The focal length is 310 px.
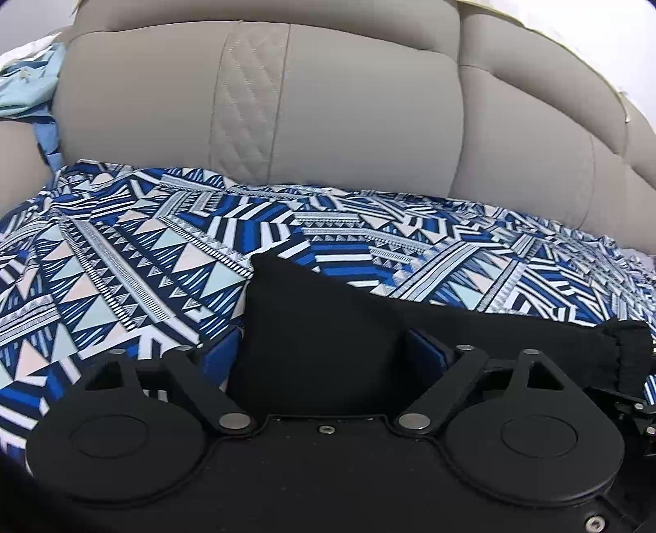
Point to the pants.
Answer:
(312, 324)

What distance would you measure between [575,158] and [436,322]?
59.9 cm

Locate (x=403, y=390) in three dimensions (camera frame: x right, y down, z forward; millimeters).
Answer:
(34, 59, 124)

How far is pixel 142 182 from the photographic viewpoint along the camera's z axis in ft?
1.078

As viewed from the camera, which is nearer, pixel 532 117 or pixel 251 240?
pixel 251 240

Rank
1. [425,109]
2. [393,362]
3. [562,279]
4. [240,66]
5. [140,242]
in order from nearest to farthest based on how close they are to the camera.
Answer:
[393,362]
[140,242]
[562,279]
[240,66]
[425,109]

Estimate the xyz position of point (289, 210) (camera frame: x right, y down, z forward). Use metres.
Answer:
(-0.038, -0.048, 0.299)

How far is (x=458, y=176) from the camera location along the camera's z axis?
0.459 metres

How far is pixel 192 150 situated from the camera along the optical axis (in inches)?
13.86

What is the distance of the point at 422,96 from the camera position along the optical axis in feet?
1.279

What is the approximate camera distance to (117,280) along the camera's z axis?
177 mm

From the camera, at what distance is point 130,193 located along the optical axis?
30.2 centimetres

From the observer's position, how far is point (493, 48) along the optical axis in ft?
1.295

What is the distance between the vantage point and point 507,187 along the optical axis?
1.529 ft

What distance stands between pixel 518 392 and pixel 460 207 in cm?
42.5

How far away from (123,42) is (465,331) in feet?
1.775

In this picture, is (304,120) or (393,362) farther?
(304,120)

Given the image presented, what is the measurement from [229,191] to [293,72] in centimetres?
17.4
